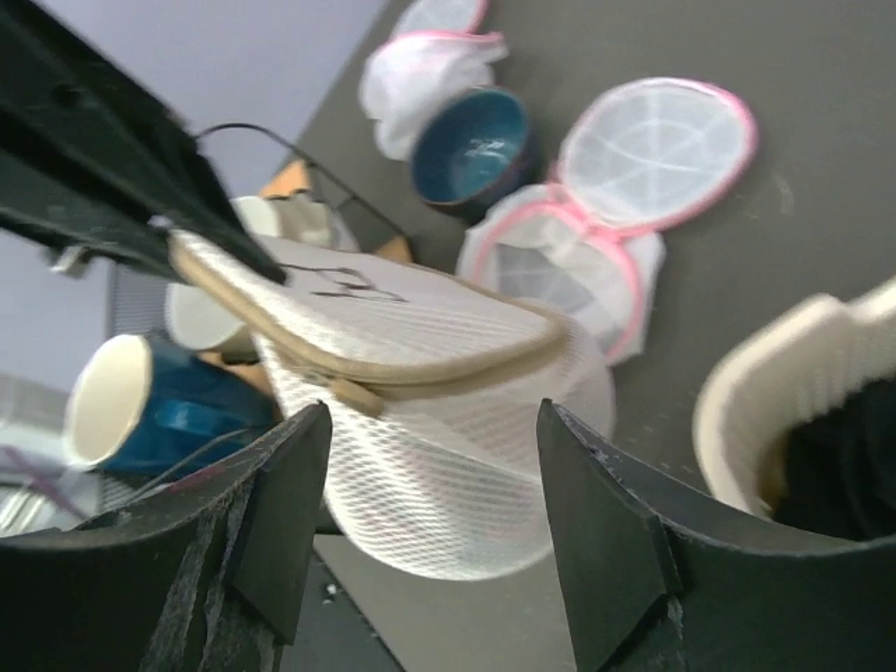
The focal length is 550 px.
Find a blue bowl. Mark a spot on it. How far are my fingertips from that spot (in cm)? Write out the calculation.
Where the fingertips would meet: at (434, 415), depth: about 14.9 cm
Blue bowl: at (475, 140), depth: about 60.2 cm
Forward = object depth - fingertip depth = 60.2 - 14.9 = 45.3 cm
Right of the fingertips: about 3.4 cm
Down from the fingertips: about -24.0 cm
Straight-line distance = sqrt(forward^2 + right^2 + down^2) = sqrt(45.3^2 + 3.4^2 + (-24.0)^2) = 51.4 cm
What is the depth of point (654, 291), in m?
0.462
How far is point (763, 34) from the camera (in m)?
0.486
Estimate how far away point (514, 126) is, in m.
0.562
